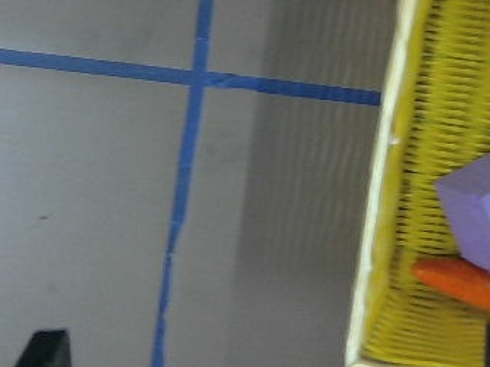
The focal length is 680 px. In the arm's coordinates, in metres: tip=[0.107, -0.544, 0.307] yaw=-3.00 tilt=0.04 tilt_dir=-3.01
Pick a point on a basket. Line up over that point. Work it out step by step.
Basket: at (481, 43)
Spot straight below the gripper: (225, 135)
Offset right in the image ≈ 0.171 m
Offset up in the image ≈ 0.058 m
Image right, in the arm's axes = (cos(yaw), sin(yaw)) = (cos(-3.00), sin(-3.00)) = (-0.990, -0.141)
Image up, in the arm's axes = (-sin(yaw), cos(yaw)) = (0.141, -0.990)
Move = offset right * image right + offset up * image up = 0.171 * (-0.990, -0.141) + 0.058 * (0.141, -0.990) = (-0.161, -0.082) m
New position = tip + move = (0.107, -0.544) + (-0.161, -0.082) = (-0.054, -0.626) m
Length of the move = sqrt((-0.161)^2 + (-0.082)^2) = 0.181 m
Lined up before the move (within 0.02 m)? 0.181 >= 0.02, so no
